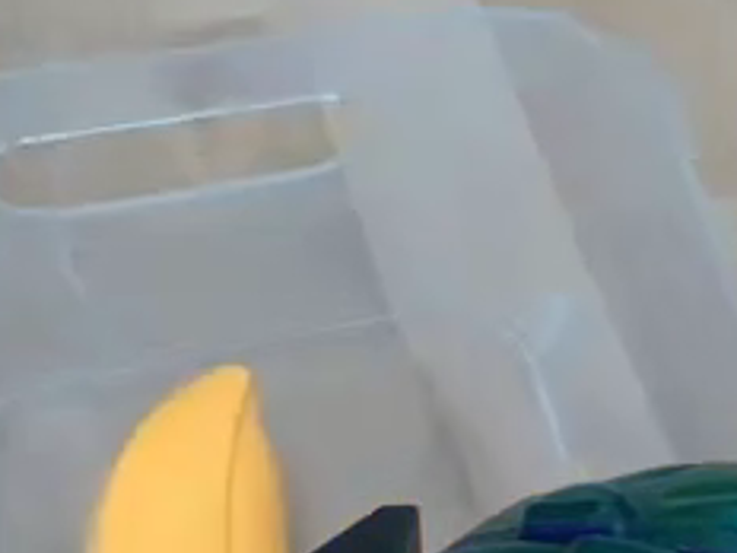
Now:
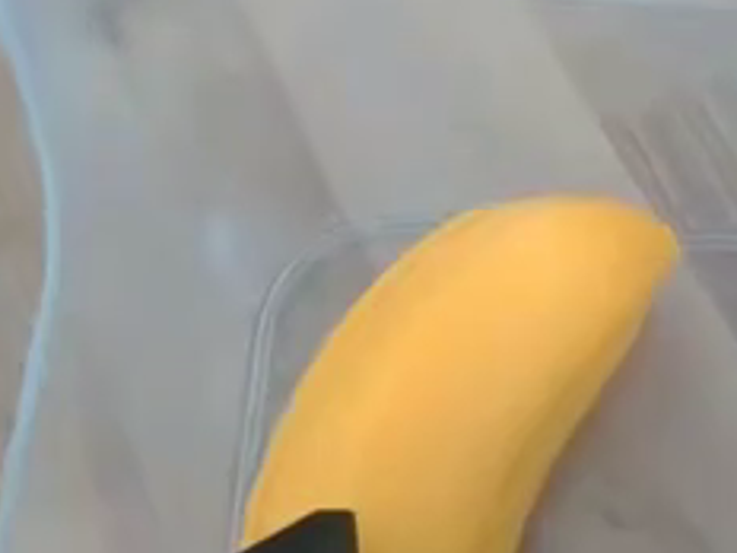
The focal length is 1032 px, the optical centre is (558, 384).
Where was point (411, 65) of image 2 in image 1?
[442, 164]
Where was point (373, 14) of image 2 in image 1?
[417, 120]
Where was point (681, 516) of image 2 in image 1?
hidden
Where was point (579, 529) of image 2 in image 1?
hidden
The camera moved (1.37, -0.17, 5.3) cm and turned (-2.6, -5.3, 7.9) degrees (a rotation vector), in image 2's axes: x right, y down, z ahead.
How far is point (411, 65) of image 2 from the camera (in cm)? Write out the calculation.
Match in image 1: (442, 164)
Lens distortion: small
Corrected for the turn = (442, 164) rotated by (2.6, 5.3, -7.9) degrees = (505, 128)
Shift in x = 505 - 411 = 94 px
Pixels from centre = 505 - 558 = -53 px
Depth = (focal length · move right - pixels from centre · move ahead) / shift = (1032 · 1.37 - (-53) · 5.3) / 94 = (1413.84 - (-280.9)) / 94 = 1694.74 / 94 = 18.0 cm
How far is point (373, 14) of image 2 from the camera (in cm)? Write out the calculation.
Match in image 1: (417, 120)
Lens distortion: small
Corrected for the turn = (417, 120) rotated by (2.6, 5.3, -7.9) degrees = (474, 88)
Shift in x = 474 - 373 = 101 px
Pixels from centre = 474 - 558 = -84 px
Depth = (focal length · move right - pixels from centre · move ahead) / shift = (1032 · 1.37 - (-84) · 5.3) / 101 = (1413.84 - (-445.2)) / 101 = 1859.04 / 101 = 18.4 cm
